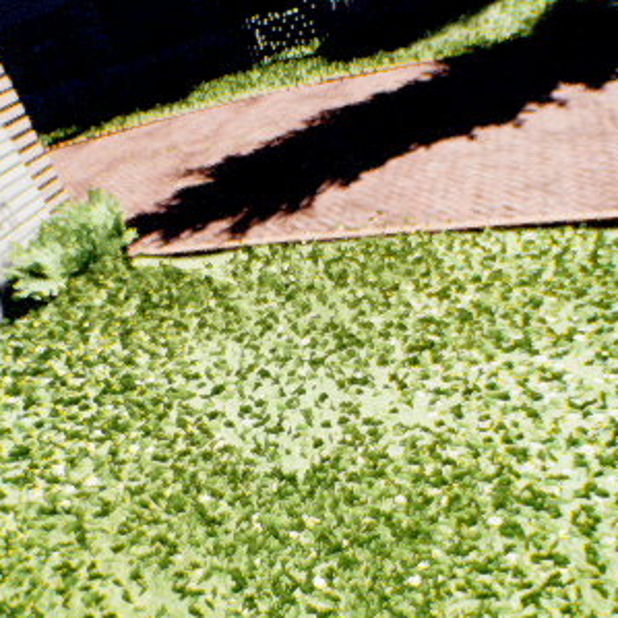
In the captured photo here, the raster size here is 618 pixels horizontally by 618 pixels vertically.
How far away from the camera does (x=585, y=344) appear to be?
248 inches

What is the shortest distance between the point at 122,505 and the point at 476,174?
25.0ft

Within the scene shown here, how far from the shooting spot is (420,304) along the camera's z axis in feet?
24.7

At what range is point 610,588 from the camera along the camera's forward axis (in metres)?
4.04

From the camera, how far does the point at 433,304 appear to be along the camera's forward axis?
748 centimetres

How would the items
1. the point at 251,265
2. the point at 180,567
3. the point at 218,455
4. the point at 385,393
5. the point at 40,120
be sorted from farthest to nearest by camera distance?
the point at 40,120 → the point at 251,265 → the point at 385,393 → the point at 218,455 → the point at 180,567

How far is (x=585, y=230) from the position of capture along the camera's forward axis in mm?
8521

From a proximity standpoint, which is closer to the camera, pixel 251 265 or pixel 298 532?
pixel 298 532

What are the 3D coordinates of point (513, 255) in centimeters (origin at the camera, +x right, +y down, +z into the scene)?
(239, -57, 800)

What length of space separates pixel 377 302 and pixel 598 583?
4212mm

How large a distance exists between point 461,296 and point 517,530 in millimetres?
3462

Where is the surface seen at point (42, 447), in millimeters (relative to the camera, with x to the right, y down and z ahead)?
(-2420, 1272, 5790)

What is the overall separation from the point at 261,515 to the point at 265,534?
20cm

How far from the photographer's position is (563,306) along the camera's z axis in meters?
6.85

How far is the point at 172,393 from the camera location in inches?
259

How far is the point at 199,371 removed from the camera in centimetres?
699

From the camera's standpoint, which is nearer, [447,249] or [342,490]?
[342,490]

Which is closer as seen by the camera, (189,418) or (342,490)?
(342,490)

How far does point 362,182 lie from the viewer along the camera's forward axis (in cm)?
1124

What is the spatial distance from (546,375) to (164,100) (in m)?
19.1

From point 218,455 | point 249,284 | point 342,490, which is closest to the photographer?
point 342,490

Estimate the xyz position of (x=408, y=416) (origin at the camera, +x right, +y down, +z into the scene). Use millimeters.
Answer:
(878, 986, 5856)

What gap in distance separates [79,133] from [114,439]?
18732 mm
